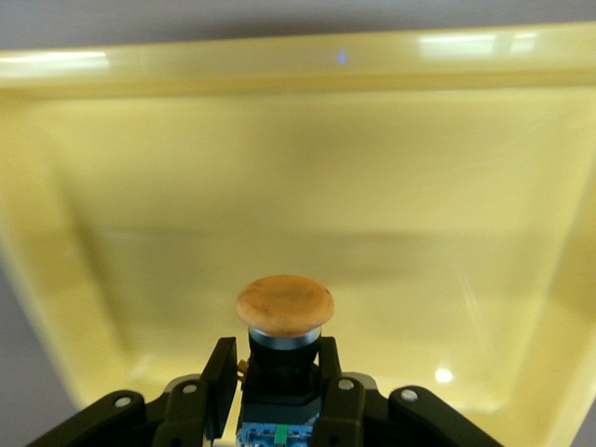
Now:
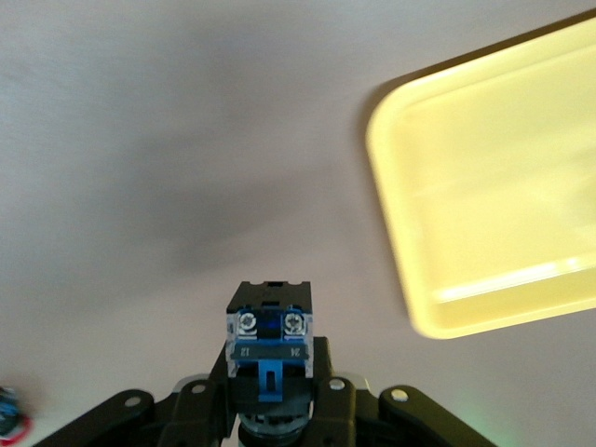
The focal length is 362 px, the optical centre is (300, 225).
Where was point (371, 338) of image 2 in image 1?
[56, 399]
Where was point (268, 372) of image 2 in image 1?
moved
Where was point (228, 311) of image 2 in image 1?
moved
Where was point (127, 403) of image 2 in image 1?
on the gripper
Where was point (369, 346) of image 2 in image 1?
[56, 408]
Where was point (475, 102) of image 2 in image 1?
[126, 128]
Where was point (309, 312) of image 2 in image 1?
moved
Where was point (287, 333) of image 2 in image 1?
moved
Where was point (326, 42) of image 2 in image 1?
out of view
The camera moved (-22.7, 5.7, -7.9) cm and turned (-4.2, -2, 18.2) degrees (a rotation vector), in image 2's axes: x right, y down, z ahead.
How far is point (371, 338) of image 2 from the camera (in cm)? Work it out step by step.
In image 1: (56, 399)
Lens distortion: small
Corrected for the turn = (56, 399) rotated by (4.2, 2, -18.2) degrees = (141, 426)
Parallax in x = 141 − 371 = -230 px
Pixels from centre = 141 − 300 = -159 px
Depth = (focal length × move right − pixels from centre × move ahead) ÷ parallax = (362 × (-22.7) − (-159) × (-7.9)) ÷ (-230) = (-8217.4 − 1256.1) ÷ (-230) = -9473.5 ÷ (-230) = 41.2 cm
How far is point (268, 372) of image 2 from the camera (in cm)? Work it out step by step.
In image 1: it moved, so can't triangulate
Estimated depth ≈ 12.6 cm
